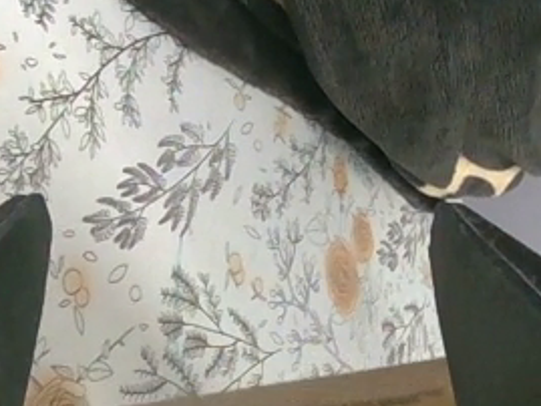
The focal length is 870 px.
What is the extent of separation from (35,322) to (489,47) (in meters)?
0.287

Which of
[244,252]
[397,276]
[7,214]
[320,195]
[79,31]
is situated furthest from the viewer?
[397,276]

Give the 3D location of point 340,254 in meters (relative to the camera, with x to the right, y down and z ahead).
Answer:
(0.037, 0.026, 0.462)

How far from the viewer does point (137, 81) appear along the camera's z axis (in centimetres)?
32.0

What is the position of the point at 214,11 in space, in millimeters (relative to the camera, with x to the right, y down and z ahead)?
(-24, -82, 362)

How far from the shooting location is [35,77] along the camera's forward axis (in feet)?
0.890

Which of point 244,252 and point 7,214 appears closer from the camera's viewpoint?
point 7,214

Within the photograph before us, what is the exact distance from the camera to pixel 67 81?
0.932ft

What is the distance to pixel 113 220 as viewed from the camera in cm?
29.7

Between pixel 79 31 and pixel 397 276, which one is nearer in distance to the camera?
pixel 79 31

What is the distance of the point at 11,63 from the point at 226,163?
127 millimetres

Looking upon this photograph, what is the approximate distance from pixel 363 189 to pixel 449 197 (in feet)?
0.187

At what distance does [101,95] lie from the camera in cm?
30.1

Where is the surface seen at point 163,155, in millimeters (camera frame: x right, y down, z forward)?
(-41, -18, 330)

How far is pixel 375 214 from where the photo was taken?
514mm

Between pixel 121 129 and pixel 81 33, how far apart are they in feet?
0.122

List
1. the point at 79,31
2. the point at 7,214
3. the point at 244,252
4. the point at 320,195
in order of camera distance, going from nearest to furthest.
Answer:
the point at 7,214 < the point at 79,31 < the point at 244,252 < the point at 320,195

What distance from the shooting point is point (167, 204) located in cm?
32.8

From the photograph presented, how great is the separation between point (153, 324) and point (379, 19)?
0.162 m

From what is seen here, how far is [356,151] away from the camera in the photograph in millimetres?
502

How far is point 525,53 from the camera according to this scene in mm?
387

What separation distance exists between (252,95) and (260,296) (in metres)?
0.092
